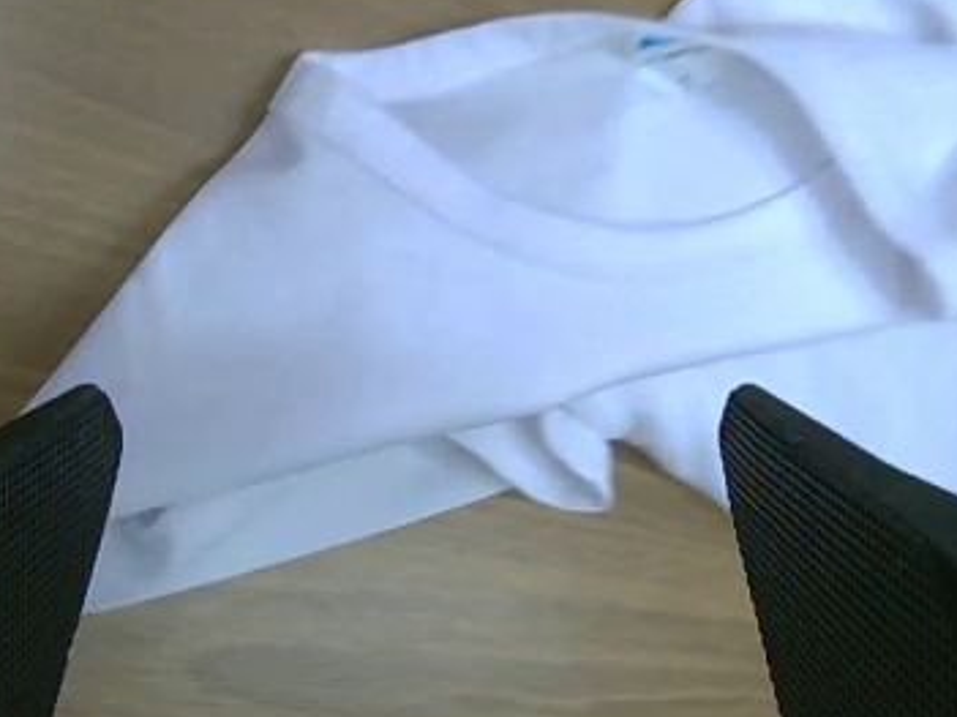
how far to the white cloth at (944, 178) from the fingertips 21.0 cm.
